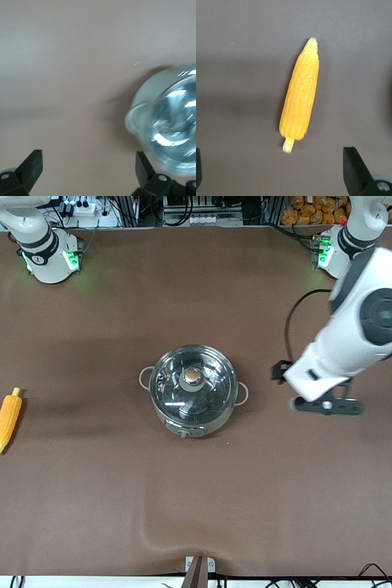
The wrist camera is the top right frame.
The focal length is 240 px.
Prompt: Can I get the width of the corn seen at (301, 94)?
[A] 4.8 cm
[B] 2.6 cm
Response: [A]

Prompt: Quick question, how long is the corn seen at (301, 94)?
[A] 38.5 cm
[B] 20.4 cm
Response: [B]

